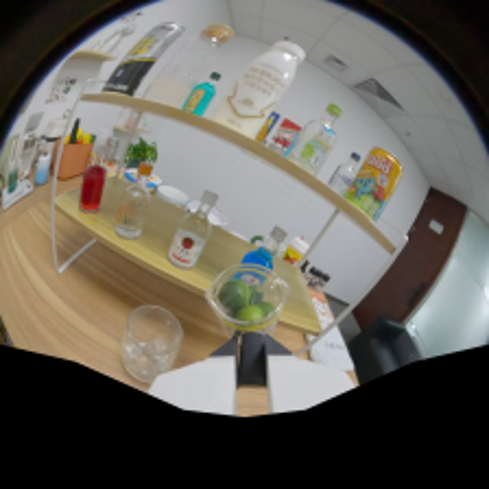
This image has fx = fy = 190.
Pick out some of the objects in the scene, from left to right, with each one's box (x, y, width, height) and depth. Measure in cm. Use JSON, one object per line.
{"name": "wooden two-tier shelf", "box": [52, 92, 343, 242], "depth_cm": 32.5}
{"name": "red liquid bottle", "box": [79, 159, 28, 53], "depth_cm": 18.0}
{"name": "clear drinking glass", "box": [122, 306, 61, 76], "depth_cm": 22.5}
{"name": "clear bottle with white label", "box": [168, 190, 50, 79], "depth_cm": 20.7}
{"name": "teal liquid bottle", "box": [181, 72, 39, 44], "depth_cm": 22.2}
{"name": "blue liquid bottle", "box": [238, 227, 48, 59], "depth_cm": 22.8}
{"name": "clear bottle with green cap", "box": [286, 105, 57, 70], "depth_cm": 16.6}
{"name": "white bottle", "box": [327, 153, 33, 43], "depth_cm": 26.7}
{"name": "yellow drink can", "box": [345, 146, 57, 74], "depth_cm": 17.0}

